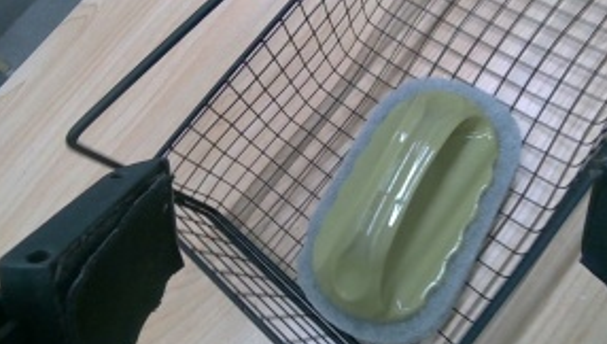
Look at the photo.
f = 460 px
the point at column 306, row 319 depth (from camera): 9.3 inches
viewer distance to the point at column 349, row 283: 7.9 inches
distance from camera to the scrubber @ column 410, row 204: 7.9 inches
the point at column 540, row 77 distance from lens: 9.4 inches
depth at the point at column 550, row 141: 9.0 inches
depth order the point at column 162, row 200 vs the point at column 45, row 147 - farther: the point at column 45, row 147
